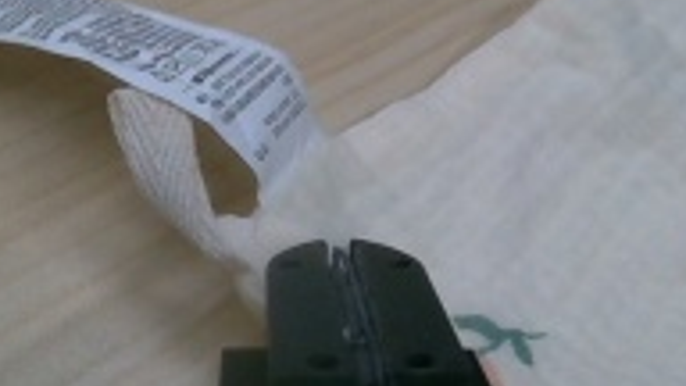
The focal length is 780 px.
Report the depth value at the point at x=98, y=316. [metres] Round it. 0.12m
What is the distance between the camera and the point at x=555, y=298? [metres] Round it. 0.13m
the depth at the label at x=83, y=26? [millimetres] 125mm
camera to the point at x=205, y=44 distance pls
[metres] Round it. 0.12m
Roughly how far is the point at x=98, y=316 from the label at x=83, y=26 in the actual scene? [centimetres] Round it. 5cm
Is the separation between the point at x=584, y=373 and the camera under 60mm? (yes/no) no
